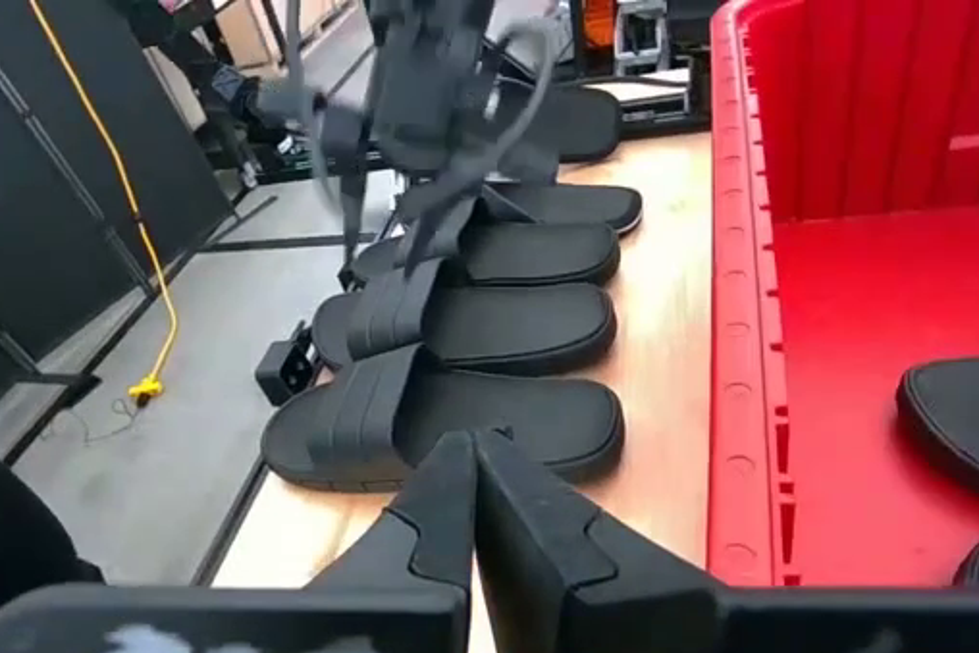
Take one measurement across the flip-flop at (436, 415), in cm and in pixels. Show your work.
Actual size ~ 27.9 cm
Opposite edges: (269, 425), (619, 406)
Size in pixels = sqrt((619 - 269)**2 + (425 - 406)**2) = 351 px
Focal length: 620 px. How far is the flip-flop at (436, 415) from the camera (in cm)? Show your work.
Distance from the camera = focal length * actual size / size in pixels = 620 * 27.9 / 351 = 49.3 cm
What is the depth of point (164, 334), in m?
2.314
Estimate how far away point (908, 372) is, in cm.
38.1
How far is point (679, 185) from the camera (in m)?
0.656
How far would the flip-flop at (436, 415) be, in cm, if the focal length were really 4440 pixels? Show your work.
Distance from the camera = focal length * actual size / size in pixels = 4440 * 27.9 / 351 = 352.9 cm
